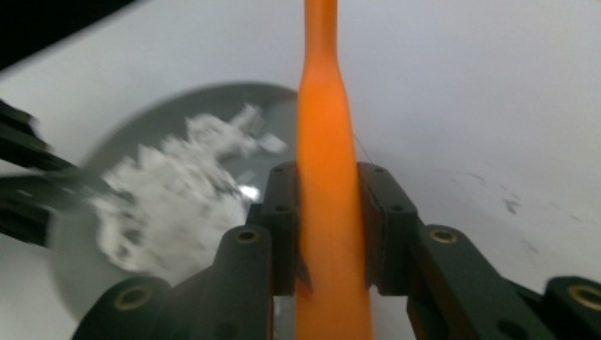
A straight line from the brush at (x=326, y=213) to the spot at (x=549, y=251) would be 13.4 cm long.
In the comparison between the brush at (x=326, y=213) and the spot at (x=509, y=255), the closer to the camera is the brush at (x=326, y=213).
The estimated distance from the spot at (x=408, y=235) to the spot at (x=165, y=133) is 18.6 cm.
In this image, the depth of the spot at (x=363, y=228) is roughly 9.2 cm.
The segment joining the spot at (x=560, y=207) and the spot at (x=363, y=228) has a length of 14.1 cm.
